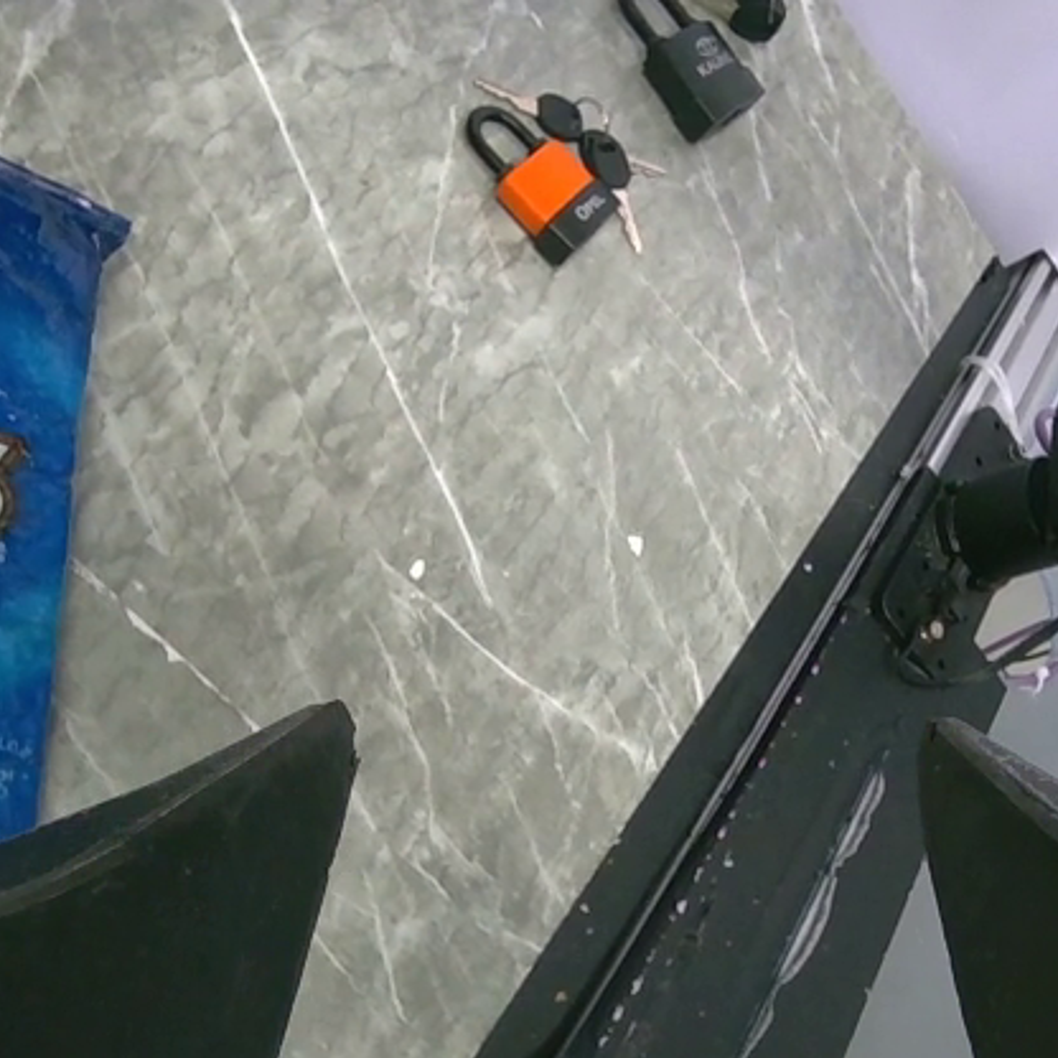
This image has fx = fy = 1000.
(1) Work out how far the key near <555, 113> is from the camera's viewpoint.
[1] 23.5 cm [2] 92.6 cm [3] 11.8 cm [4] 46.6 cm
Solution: 4
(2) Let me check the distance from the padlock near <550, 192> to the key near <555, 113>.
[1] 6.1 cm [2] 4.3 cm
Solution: 1
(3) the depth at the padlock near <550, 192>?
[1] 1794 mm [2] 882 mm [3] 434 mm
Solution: 3
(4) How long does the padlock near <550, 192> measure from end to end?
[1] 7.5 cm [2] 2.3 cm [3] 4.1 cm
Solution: 1
